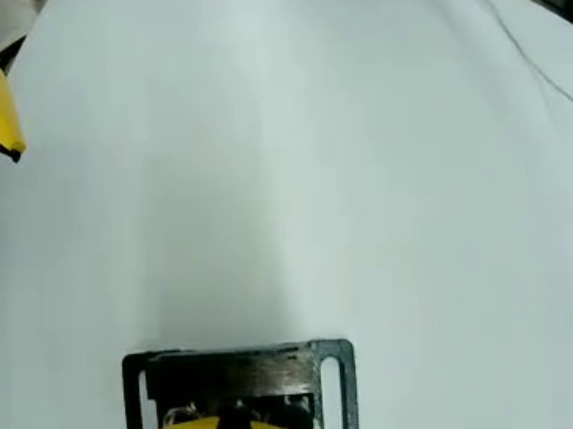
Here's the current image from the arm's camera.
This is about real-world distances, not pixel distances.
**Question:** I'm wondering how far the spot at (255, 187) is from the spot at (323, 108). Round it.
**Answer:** Approximately 8 cm.

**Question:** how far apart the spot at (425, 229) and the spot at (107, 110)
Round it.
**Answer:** Estimated: 26 cm.

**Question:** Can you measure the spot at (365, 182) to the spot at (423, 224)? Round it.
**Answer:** About 5 cm, straight-line.

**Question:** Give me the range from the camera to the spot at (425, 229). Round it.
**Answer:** Looks like 21 cm.

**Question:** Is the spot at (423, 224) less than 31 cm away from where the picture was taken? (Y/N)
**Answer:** Y.

